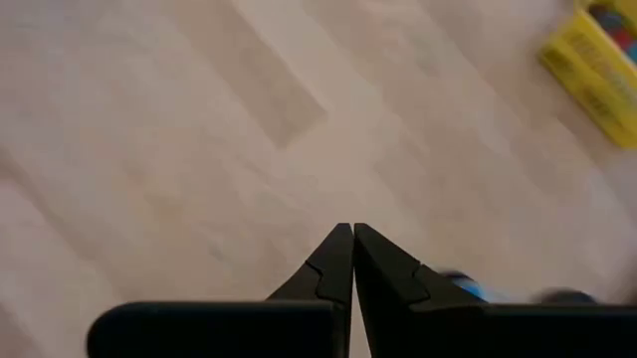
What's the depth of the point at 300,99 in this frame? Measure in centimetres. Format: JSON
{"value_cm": 25.4}
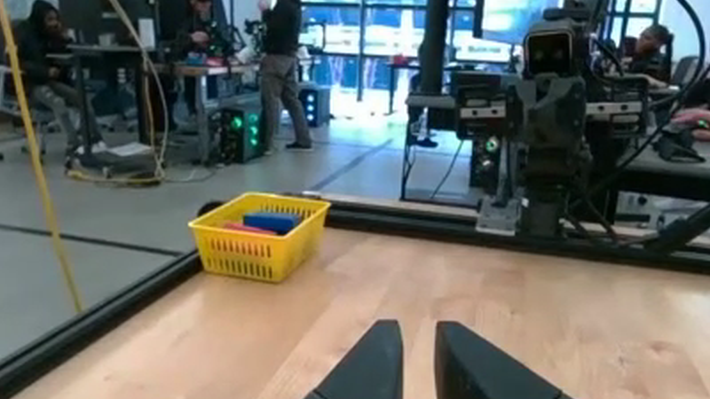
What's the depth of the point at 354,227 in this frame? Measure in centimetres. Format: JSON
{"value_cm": 80.0}
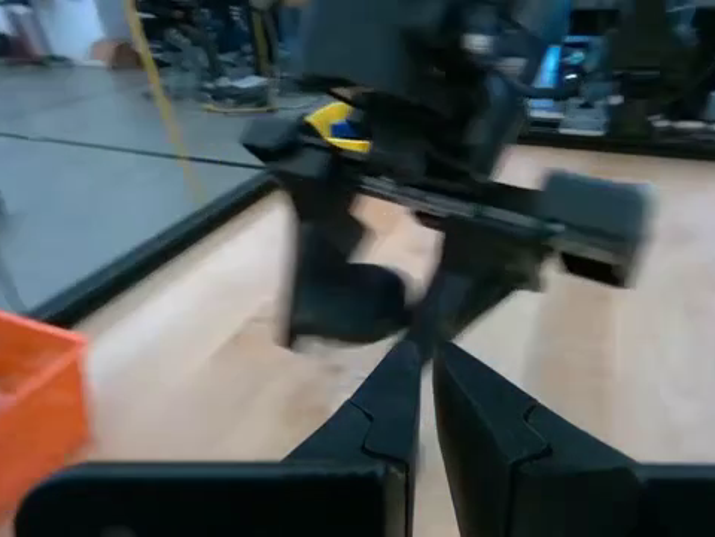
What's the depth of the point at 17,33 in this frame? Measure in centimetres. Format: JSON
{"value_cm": 557.2}
